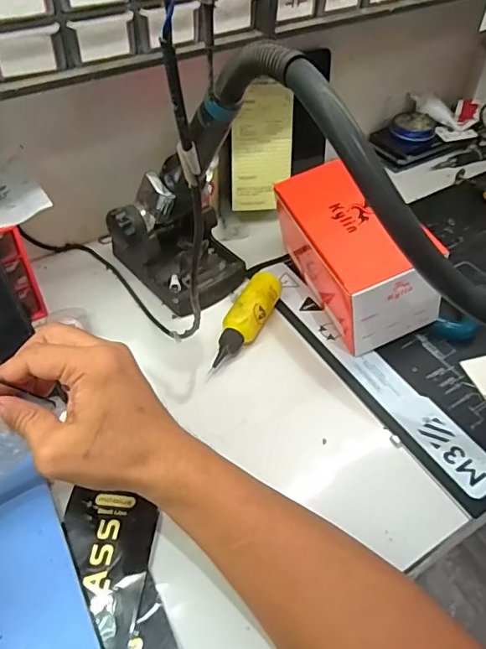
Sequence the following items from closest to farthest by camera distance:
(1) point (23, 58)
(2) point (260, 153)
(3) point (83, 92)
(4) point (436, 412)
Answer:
(1) point (23, 58), (4) point (436, 412), (3) point (83, 92), (2) point (260, 153)

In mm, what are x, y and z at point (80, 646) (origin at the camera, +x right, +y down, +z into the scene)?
(-106, 210, 328)

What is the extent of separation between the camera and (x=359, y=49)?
660mm

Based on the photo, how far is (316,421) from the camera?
0.457 metres

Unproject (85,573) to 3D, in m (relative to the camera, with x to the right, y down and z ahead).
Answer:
(-0.113, 0.178, 0.362)

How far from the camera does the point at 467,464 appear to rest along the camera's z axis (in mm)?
428

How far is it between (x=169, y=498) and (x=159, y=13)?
353 millimetres

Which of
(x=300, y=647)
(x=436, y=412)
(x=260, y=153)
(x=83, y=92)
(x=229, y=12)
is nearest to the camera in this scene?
(x=300, y=647)

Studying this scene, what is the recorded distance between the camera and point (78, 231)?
0.601 m

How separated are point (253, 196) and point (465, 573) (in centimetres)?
95.7

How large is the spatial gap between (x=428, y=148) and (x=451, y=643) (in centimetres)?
65.7

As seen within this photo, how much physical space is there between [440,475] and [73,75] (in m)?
0.431

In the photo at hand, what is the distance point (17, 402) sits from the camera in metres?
0.318

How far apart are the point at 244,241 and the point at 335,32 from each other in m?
0.276

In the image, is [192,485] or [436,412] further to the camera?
[436,412]

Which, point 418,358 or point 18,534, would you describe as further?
point 418,358

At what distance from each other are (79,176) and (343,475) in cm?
42.6

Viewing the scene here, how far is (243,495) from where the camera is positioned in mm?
315

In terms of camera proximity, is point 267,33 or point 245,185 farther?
point 245,185

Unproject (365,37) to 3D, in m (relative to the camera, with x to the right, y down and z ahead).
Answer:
(0.159, -0.372, 0.653)

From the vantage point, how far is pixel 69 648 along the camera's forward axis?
327 millimetres

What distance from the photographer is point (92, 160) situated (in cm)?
57.6

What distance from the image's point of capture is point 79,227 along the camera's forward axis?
59.9 cm
